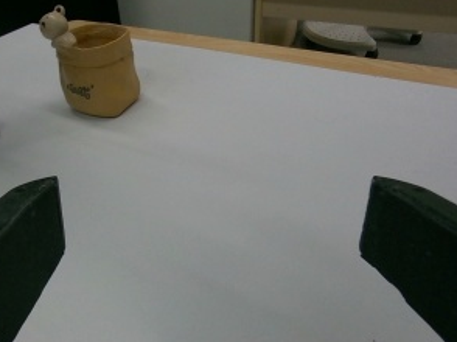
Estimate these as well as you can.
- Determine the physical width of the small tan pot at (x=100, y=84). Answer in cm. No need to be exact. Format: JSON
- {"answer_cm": 8}
